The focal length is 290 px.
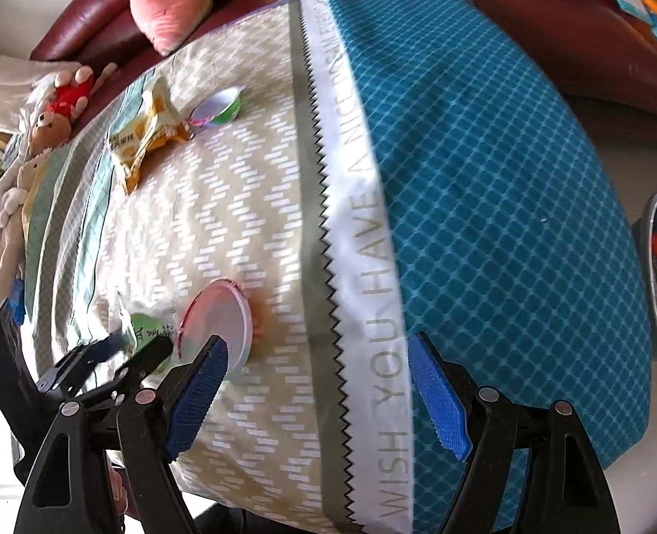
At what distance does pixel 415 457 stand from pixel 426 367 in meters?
0.102

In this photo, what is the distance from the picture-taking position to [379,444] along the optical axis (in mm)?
155

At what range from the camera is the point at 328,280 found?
18.7 centimetres

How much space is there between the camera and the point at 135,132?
264mm

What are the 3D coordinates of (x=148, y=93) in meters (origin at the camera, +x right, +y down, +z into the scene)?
(-0.216, -0.210, 0.249)

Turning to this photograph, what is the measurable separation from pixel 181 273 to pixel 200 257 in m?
0.025

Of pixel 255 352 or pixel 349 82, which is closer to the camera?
pixel 255 352

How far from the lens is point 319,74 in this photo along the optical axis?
0.241 metres

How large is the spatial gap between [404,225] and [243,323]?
0.413 feet

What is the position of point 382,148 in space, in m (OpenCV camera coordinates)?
(0.040, -0.088, 0.198)

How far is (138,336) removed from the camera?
17.8 centimetres

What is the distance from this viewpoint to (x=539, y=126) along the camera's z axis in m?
0.167

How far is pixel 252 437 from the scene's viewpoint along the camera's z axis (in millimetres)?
176

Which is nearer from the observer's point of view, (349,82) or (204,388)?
(204,388)

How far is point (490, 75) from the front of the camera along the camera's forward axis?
0.188 m

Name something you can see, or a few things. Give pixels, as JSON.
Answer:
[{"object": "teal trash bin", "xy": [653, 224]}]

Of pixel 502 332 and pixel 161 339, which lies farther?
pixel 161 339

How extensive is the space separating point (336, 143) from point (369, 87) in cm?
6.6
